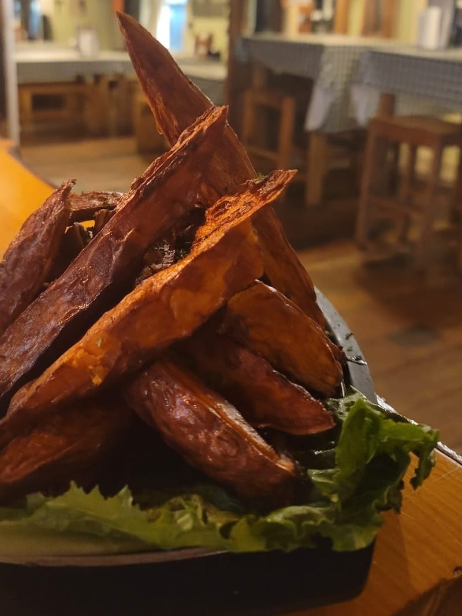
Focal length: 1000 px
Does the camera see the chair leg at (428, 211) at a greater distance than the spot at pixel (123, 426)? Yes or no?
Answer: Yes
Does the camera see the spot at pixel (339, 214) at a greater distance than the spot at pixel (362, 433)? Yes or no?
Answer: Yes
How far away from the viewer does the spot at pixel (39, 235) sit, in metres? Just the number.
Answer: 1.81
dist the spot at pixel (362, 433) to the chair leg at (428, 211), in metres? Just the number.
Answer: 1.98
